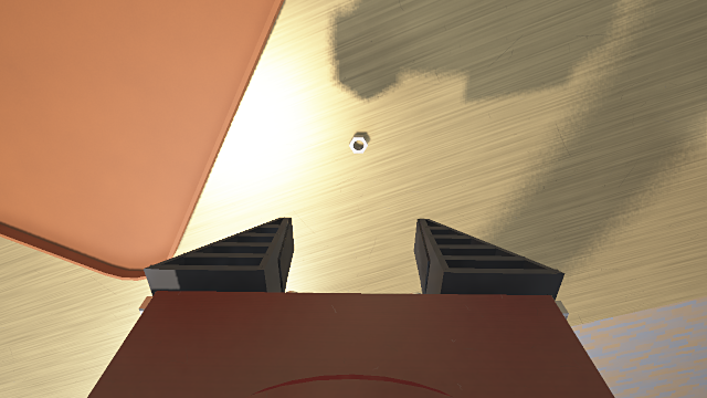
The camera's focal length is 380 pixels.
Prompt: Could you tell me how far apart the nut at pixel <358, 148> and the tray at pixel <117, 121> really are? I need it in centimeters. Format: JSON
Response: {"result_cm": 14.0}

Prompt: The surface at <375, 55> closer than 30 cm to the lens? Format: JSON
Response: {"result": true}

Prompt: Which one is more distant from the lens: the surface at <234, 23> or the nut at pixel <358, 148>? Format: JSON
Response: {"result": "nut at pixel <358, 148>"}

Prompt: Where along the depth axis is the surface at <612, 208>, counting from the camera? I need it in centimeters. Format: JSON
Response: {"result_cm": 25.1}

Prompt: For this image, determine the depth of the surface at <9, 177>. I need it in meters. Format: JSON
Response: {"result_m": 0.240}

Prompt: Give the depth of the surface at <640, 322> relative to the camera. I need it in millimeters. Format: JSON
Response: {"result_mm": 1393}

